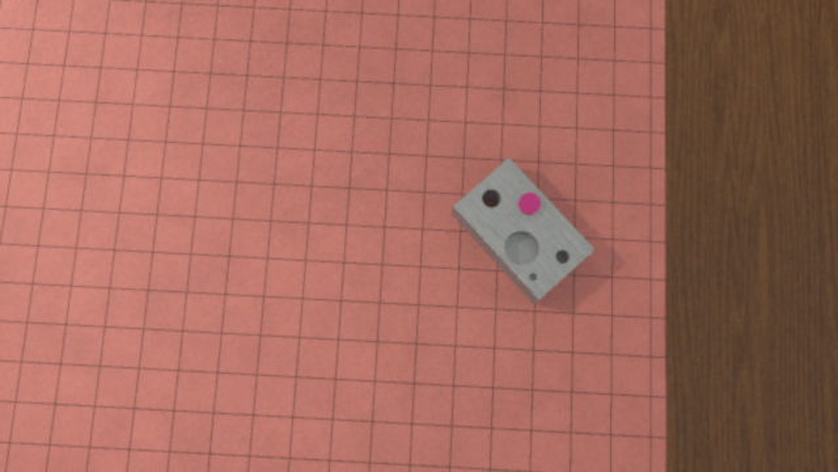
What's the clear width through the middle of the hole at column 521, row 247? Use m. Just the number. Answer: 0.040
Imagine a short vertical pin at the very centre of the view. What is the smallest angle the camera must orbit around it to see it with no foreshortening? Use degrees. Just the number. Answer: 79
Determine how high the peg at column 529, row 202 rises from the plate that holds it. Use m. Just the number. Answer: 0.008
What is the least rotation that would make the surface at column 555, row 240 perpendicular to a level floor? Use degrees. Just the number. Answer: 90
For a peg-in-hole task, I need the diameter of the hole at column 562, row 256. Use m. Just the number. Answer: 0.016
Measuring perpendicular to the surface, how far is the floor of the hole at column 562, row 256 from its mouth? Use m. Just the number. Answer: 0.029
